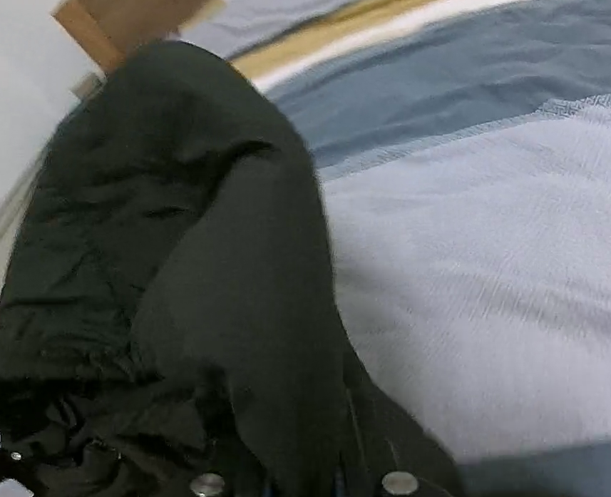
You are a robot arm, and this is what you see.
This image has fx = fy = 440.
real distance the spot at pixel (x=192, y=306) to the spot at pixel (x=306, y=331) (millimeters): 30
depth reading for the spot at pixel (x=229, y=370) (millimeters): 91
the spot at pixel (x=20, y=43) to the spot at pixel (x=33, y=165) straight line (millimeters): 522
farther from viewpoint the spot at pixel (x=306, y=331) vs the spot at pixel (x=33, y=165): spot at pixel (x=33, y=165)
